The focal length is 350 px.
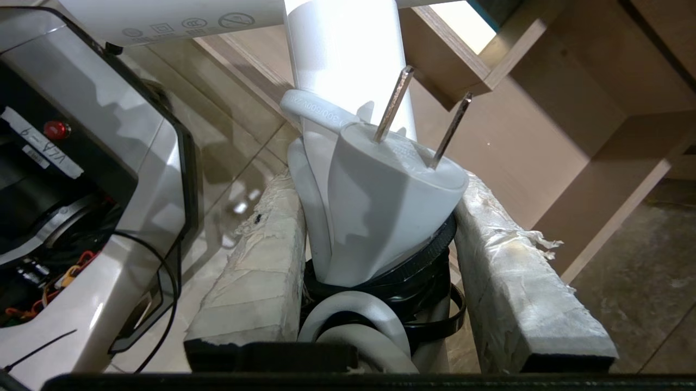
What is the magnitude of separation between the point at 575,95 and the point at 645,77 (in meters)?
0.088

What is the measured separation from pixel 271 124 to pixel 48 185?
39.4cm

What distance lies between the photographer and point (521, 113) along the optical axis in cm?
55.6

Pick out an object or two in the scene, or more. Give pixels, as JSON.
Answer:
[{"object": "coiled cord", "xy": [348, 320]}, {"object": "black tie", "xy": [429, 255]}, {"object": "plug", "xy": [392, 190]}]

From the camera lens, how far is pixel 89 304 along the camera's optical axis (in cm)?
51.5

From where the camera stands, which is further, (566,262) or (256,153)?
(256,153)

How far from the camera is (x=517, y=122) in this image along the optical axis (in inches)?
21.93

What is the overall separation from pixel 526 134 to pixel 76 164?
2.210 ft

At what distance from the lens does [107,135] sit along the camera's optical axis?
49.8cm

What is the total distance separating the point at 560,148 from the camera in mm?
572

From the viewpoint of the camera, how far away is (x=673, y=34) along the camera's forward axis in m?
0.406

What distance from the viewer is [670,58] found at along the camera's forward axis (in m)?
0.441

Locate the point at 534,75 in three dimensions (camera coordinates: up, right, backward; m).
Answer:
(0.194, 0.290, -0.552)

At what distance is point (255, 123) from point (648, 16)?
0.651m

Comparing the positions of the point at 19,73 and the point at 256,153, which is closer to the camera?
the point at 19,73

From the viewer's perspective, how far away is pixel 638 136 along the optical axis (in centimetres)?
54.0

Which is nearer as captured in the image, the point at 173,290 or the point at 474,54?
the point at 474,54

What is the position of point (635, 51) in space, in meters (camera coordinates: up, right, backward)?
(0.197, 0.384, -0.471)
